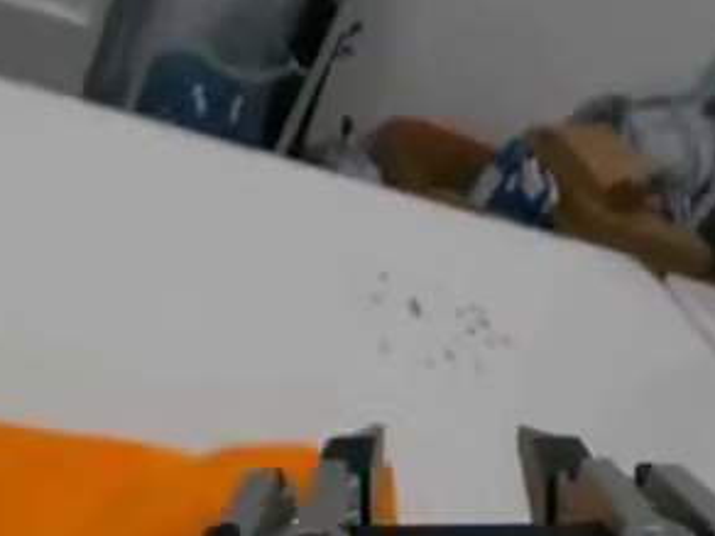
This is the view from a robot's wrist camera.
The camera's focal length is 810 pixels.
- Who's farther from the camera here, the spot at column 94, row 8 or the spot at column 686, row 297?
A: the spot at column 686, row 297 B: the spot at column 94, row 8
- B: the spot at column 94, row 8
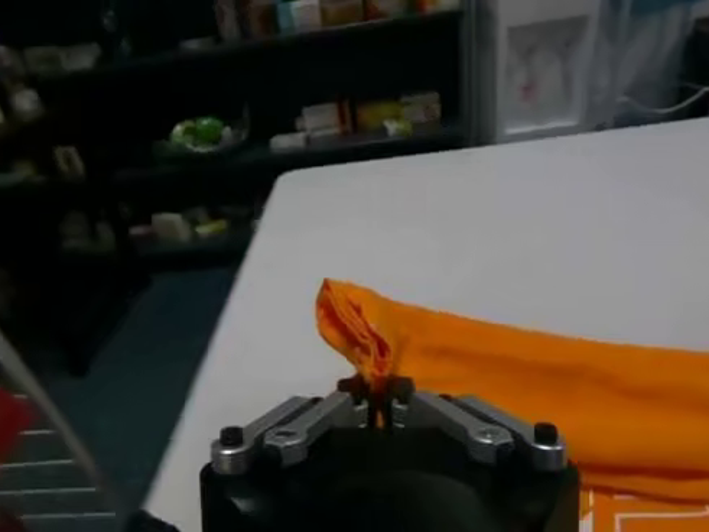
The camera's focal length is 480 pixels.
- Who's farther from the camera here, the shirt at column 605, row 398 or the spot at column 176, row 297?
A: the spot at column 176, row 297 B: the shirt at column 605, row 398
- A: the spot at column 176, row 297
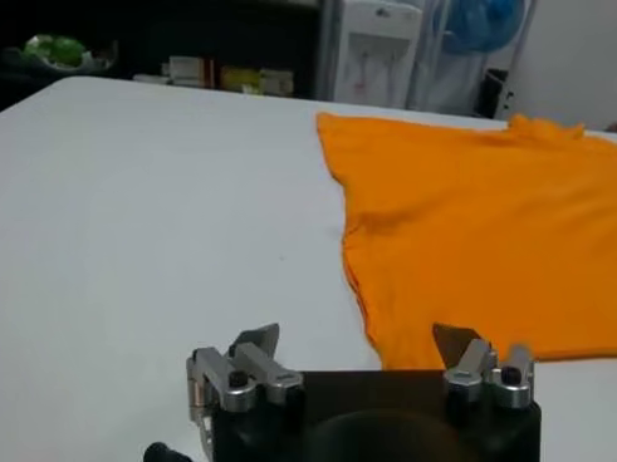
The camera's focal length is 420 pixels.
- Who's farther from the camera here, the spot at column 317, row 230 or the spot at column 147, row 74?
A: the spot at column 147, row 74 B: the spot at column 317, row 230
- A: the spot at column 147, row 74
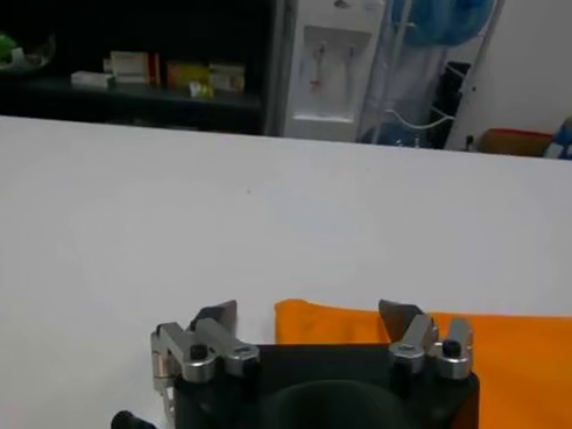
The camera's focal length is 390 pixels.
- Who's farther from the camera here, the spot at column 9, row 275 or the spot at column 376, row 234?
A: the spot at column 376, row 234 B: the spot at column 9, row 275
- A: the spot at column 376, row 234
